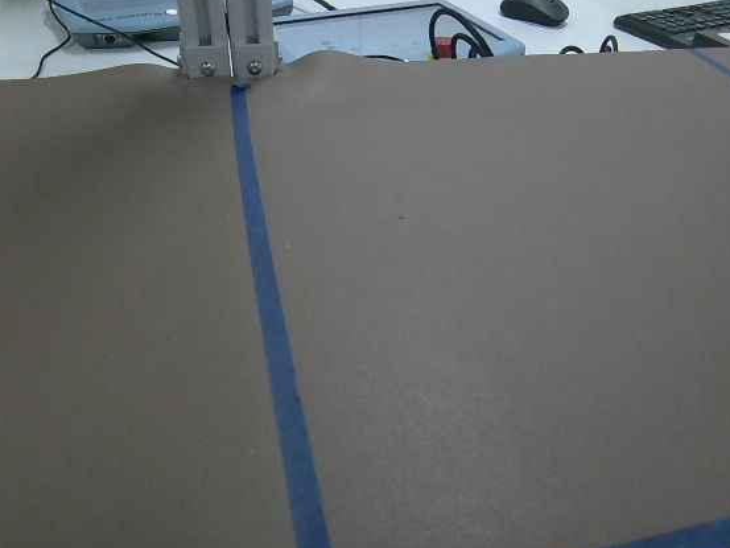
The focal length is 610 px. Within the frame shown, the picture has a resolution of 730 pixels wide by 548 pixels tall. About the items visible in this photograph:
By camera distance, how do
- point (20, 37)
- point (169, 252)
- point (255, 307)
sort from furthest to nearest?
point (20, 37) → point (169, 252) → point (255, 307)

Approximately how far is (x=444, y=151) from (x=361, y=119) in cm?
6.8

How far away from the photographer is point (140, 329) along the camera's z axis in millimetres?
268

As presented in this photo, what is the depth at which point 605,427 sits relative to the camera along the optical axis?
239mm

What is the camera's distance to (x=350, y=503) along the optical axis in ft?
0.687

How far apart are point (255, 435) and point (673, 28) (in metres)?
0.872

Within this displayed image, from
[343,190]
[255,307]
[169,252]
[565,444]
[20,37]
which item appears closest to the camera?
[565,444]

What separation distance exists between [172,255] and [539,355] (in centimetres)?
18.4

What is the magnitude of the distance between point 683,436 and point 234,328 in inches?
7.46

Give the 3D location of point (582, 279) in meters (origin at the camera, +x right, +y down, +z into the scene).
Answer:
(0.111, 0.003, 0.311)

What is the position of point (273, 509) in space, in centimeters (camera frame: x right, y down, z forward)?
(-3.0, 7.9, 20.7)

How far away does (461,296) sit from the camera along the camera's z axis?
0.974ft

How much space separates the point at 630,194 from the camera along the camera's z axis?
0.377 m

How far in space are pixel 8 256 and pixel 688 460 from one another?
0.315 metres

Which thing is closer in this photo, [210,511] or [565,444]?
[210,511]

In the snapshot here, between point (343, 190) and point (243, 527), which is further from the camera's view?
point (343, 190)

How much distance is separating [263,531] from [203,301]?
117 millimetres

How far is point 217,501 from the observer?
0.208m

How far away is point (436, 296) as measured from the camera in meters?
0.296

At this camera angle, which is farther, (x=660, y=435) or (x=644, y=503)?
(x=660, y=435)

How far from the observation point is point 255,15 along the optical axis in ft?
1.425

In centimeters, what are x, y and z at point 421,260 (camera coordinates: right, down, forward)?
(2.9, -0.7, 31.7)

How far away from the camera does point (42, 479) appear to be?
211 millimetres
